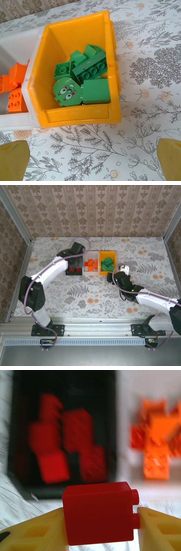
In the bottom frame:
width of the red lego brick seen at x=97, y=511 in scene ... 1.4 inches
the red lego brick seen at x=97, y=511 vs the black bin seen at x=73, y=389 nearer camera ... the red lego brick
